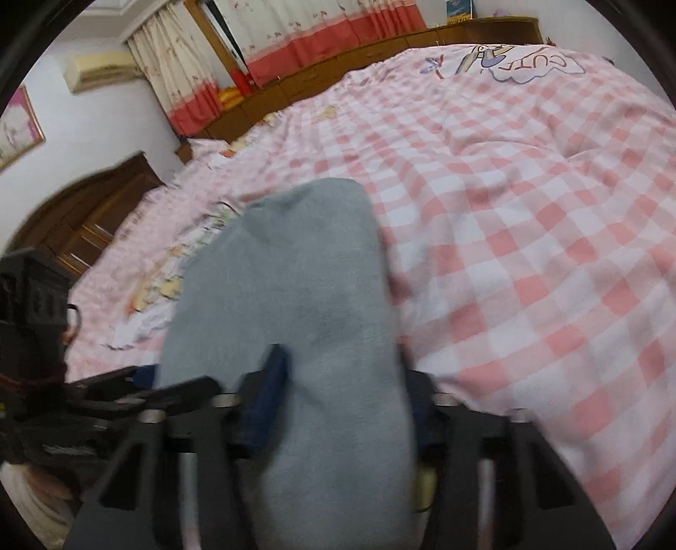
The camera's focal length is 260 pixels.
Give the depth of the pants located at <295, 296> relative to the camera. Use mm. A rough figure will do. Leave out the unit.
128

I need to know which is nearer the camera, the surface at <296, 279> or the surface at <377, 121>.
surface at <296, 279>

Of the surface at <252, 380> and the surface at <157, 209>, which has the smaller depth?
surface at <252, 380>

How much further from the camera does the surface at <216, 145> appear to be than the surface at <378, 393>, in mm? A rough figure will do. Leave out the unit.
897

How far do you reckon the pants located at <295, 296> is from the surface at <330, 367>, in mm? A rough figure will do. Leave out the unit.
42

I want to know how far the surface at <330, 367> is from the camera. Use mm. A rough figure will do. Leave out the unit.
102

